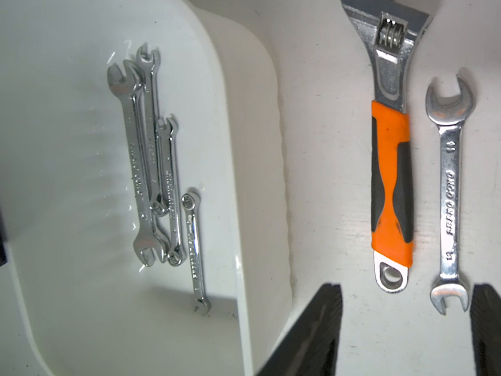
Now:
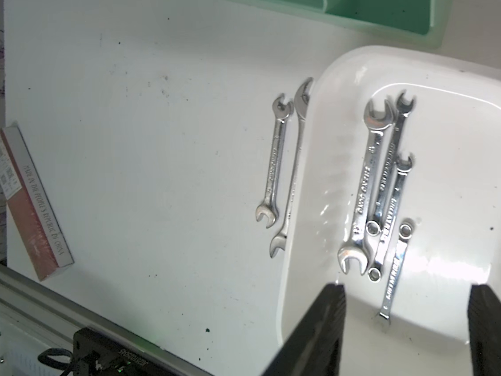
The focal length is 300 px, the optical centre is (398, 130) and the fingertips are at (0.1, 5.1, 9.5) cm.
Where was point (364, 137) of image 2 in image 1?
[118, 110]
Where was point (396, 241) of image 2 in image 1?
[184, 215]
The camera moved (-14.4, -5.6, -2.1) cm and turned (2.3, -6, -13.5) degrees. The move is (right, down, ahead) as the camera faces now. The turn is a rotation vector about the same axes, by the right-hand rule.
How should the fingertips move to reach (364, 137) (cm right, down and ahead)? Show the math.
In image 1: (118, 110)
Lens distortion: small
Without the rotation = (118, 110) rotated by (-2.3, 6, 13.5) degrees = (182, 68)
Parallax in x = 182 - 364 = -182 px
Pixels from centre = 182 - 398 = -216 px
Depth = (focal length * move right - pixels from centre * move ahead) / parallax = (300 * (-14.4) - (-216) * (-2.1)) / (-182) = (-4320 - 453.6) / (-182) = -4773.6 / (-182) = 26.2 cm
Right of the camera = (x - centre x) * depth / focal length = (364 - 398) * 26.2 / 300 = -3.0 cm
Down from the camera = (y - centre y) * depth / focal length = (137 - 130) * 26.2 / 300 = 0.6 cm
Offset = (right, down, depth) - fingertips = (-3.0, 0.6, 26.2) - (0.1, 5.1, 9.5) = (-3.1, -4.5, 16.7) cm
Is that point where the fingertips would close? no
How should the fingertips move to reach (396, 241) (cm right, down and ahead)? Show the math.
In image 1: (184, 215)
Lens distortion: small
Without the rotation = (184, 215) rotated by (-2.3, 6, 13.5) degrees = (212, 176)
Parallax in x = 212 - 396 = -184 px
Pixels from centre = 212 - 398 = -186 px
Depth = (focal length * move right - pixels from centre * move ahead) / parallax = (300 * (-14.4) - (-186) * (-2.1)) / (-184) = (-4320 - 390.6) / (-184) = -4710.6 / (-184) = 25.6 cm
Right of the camera ~ -0.2 cm
Down from the camera ~ 8.8 cm
Offset = (right, down, depth) - fingertips = (-0.2, 8.8, 25.6) - (0.1, 5.1, 9.5) = (-0.3, 3.7, 16.1) cm
Is that point where the fingertips would close? no
